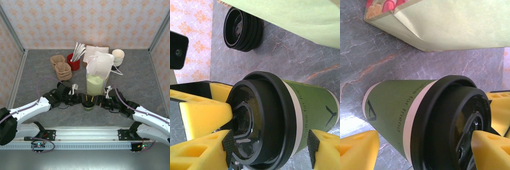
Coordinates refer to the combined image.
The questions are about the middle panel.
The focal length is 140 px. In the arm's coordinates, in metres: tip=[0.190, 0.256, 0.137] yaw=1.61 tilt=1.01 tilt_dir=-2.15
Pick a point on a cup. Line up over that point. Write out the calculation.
Cup: at (310, 106)
Spot straight below the gripper: (280, 133)
Gap right in the picture ~ -0.002 m
Gap up in the picture ~ 0.017 m
Picture right, in the arm's axes = (cos(yaw), sin(yaw)) = (cos(1.61), sin(1.61)) = (-0.039, 0.999)
Picture up, in the arm's axes = (-sin(yaw), cos(yaw)) = (-0.999, -0.039)
Move = gap right * picture right + gap up * picture up = -0.002 * (-0.039, 0.999) + 0.017 * (-0.999, -0.039) = (-0.017, -0.003) m
New position = tip + move = (0.190, 0.256) + (-0.017, -0.003) = (0.173, 0.253) m
Length of the move = sqrt((-0.017)**2 + (-0.003)**2) = 0.017 m
Lined up before moving (within 0.02 m)? 0.017 < 0.02, so yes
